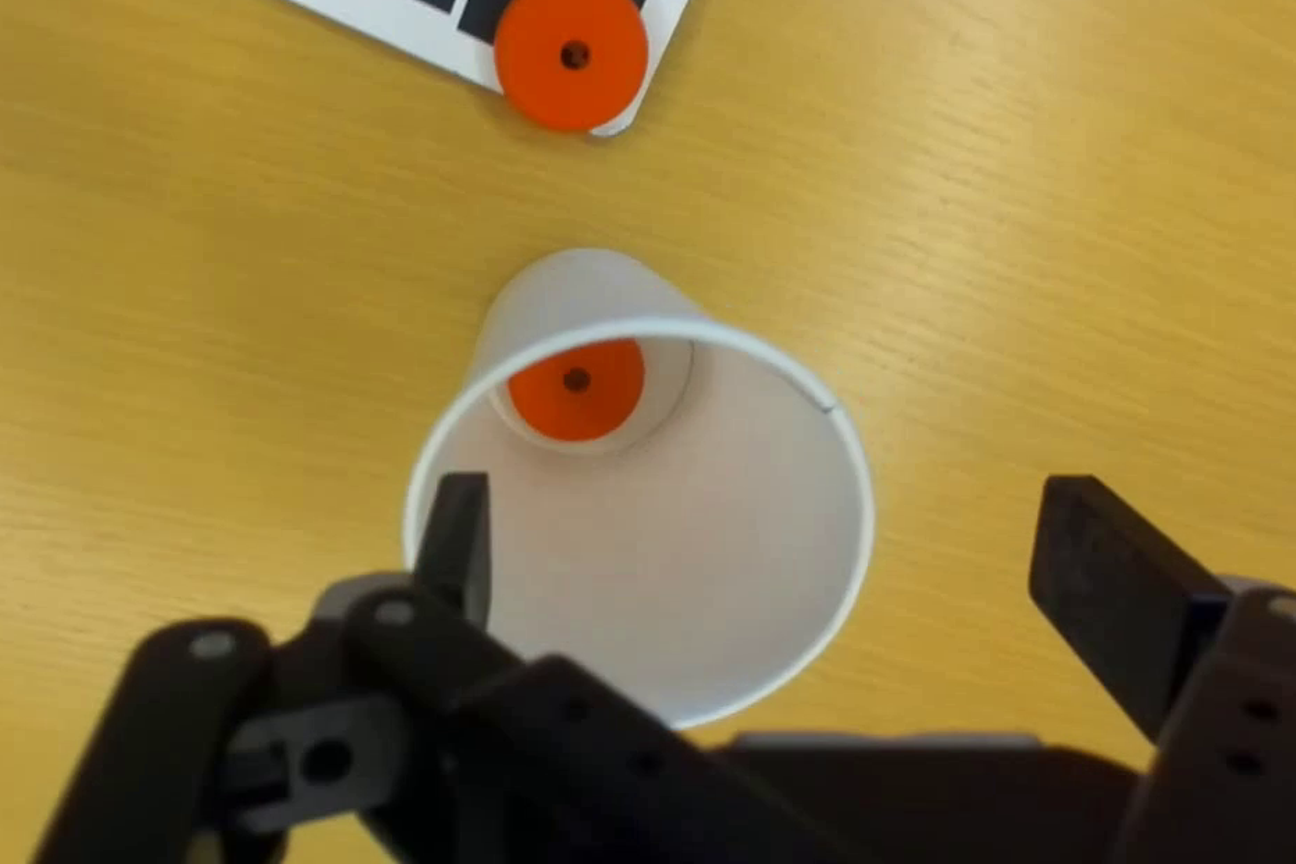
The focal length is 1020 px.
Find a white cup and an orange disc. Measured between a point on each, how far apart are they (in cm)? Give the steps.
White cup: pixel (677, 528), depth ≈ 25.3 cm
Orange disc: pixel (573, 48), depth ≈ 25.0 cm
Gap across the image ≈ 12.1 cm
Depth gap = 25.3 - 25.0 = 0.3 cm
Distance = √(gap across the image² + depth gap²) = √(12.1² + 0.3²) = 12.1 cm
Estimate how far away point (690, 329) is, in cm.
17.3
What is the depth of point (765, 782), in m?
0.088
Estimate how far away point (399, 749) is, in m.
0.115
